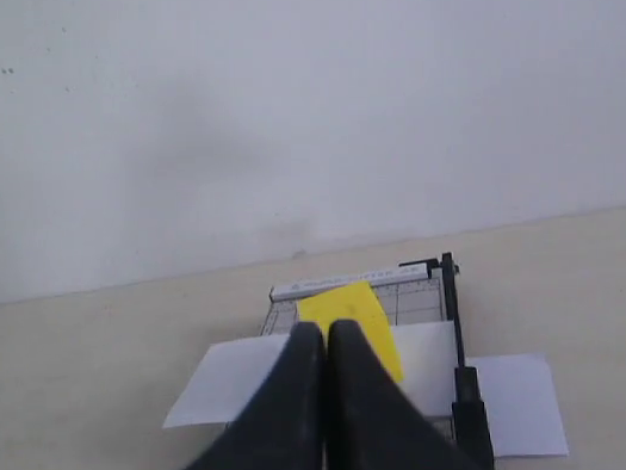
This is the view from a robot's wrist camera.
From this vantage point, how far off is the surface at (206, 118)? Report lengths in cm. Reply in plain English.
65.9 centimeters, roughly.
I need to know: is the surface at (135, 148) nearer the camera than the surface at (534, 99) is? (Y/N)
N
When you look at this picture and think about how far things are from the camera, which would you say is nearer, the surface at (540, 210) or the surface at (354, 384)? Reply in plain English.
I'd say the surface at (354, 384).
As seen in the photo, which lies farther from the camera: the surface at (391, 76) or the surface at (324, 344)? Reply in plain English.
The surface at (391, 76).
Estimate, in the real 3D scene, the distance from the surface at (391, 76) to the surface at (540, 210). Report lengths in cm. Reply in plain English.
Just about 22.2 centimeters.
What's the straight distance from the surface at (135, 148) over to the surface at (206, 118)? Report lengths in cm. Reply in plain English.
roughly 10.0 centimeters
